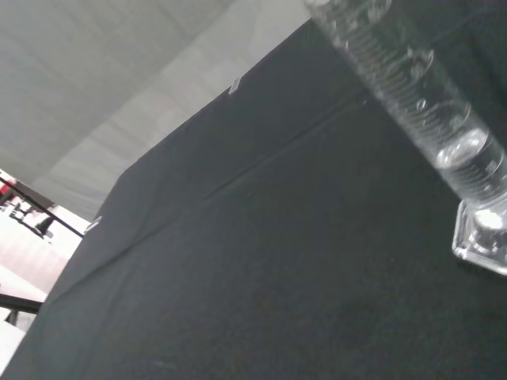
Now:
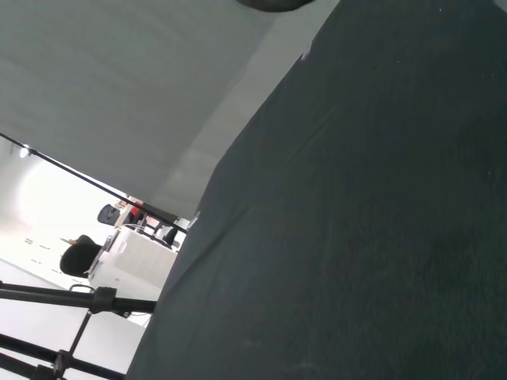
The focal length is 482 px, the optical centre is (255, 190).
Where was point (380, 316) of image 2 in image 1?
[295, 359]
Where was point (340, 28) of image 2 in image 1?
[271, 76]
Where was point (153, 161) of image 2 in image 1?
[42, 146]
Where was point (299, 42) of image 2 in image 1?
[218, 61]
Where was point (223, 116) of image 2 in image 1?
[128, 115]
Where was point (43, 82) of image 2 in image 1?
out of view
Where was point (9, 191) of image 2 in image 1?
out of view
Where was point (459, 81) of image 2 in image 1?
[375, 171]
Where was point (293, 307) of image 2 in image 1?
[210, 337]
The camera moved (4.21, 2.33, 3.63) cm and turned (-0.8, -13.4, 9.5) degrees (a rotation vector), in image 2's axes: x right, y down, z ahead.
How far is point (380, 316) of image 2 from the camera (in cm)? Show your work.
Same point in image 1: (295, 359)
Lens distortion: small
Without the rotation = (295, 359) rotated by (0.8, 13.4, -9.5) degrees = (441, 342)
Disparity in x = 441 - 380 = 61 px
Pixels from centre = 441 - 255 = 186 px
Depth = (focal length · move right - pixels from centre · move ahead) / disparity = (482 · 4.21 - 186 · 3.63) / 61 = (2029.22 - 675.18) / 61 = 1354.04 / 61 = 22.2 cm
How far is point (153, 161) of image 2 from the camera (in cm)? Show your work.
Same point in image 1: (42, 146)
Lens distortion: small
Without the rotation = (42, 146) rotated by (0.8, 13.4, -9.5) degrees = (161, 167)
Disparity in x = 161 - 153 = 8 px, too small to triangulate
Estimated depth ≈ 241.4 cm
